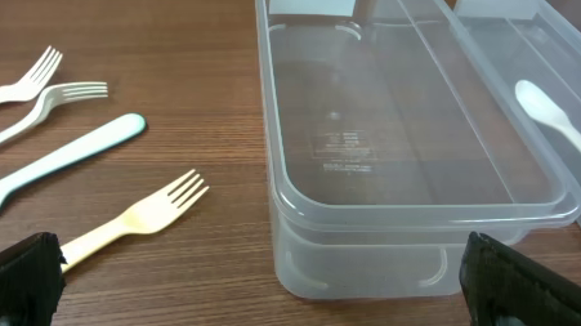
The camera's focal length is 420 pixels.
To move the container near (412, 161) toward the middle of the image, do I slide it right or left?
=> left
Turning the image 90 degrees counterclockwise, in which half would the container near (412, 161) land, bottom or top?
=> top
